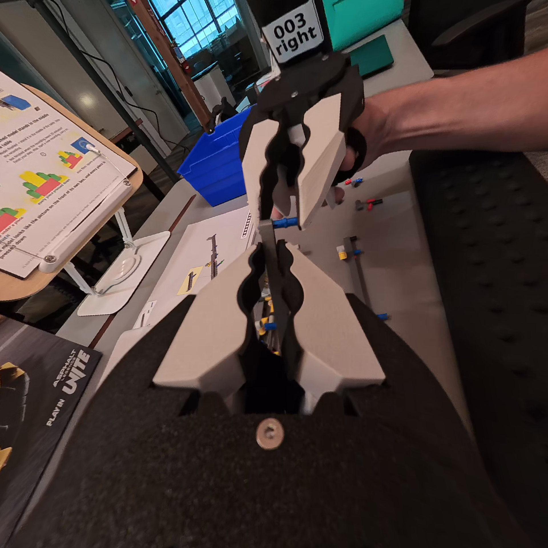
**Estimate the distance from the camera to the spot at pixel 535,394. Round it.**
approximately 0.13 m

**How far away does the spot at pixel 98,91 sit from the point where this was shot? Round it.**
approximately 3.76 m

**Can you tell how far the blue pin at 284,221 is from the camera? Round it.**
approximately 0.14 m

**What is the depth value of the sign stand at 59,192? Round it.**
approximately 0.37 m

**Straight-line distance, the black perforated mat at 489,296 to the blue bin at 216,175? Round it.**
approximately 0.46 m

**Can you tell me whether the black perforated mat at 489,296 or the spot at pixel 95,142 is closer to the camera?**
the black perforated mat at 489,296

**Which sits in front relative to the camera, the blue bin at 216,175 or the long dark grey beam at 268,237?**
the long dark grey beam

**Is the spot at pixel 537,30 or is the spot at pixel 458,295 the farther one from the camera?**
the spot at pixel 537,30

